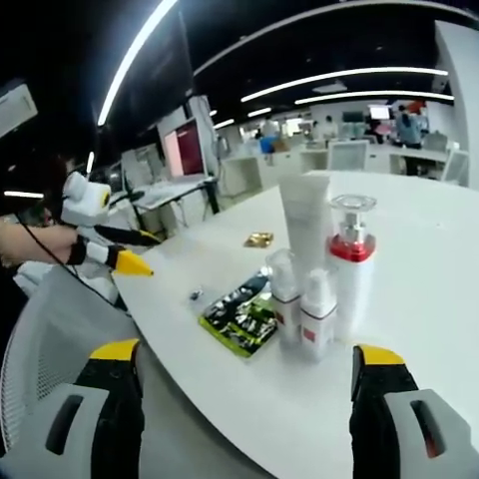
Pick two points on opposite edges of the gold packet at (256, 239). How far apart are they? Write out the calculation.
Physical size ≈ 6.7 cm
Endpoints: (245, 239), (272, 239)
Size in the image = 272 − 245 = 27 px
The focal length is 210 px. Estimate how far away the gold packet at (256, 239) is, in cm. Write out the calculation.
Distance from the camera = focal length × physical size ÷ size in the image = 210 × 6.7 ÷ 27 = 52.1 cm
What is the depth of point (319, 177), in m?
0.163
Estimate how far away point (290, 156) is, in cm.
247.7
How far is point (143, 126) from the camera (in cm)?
80.4
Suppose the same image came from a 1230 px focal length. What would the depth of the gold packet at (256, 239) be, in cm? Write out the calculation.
Distance from the camera = focal length × physical size ÷ size in the image = 1230 × 6.7 ÷ 27 = 305.2 cm
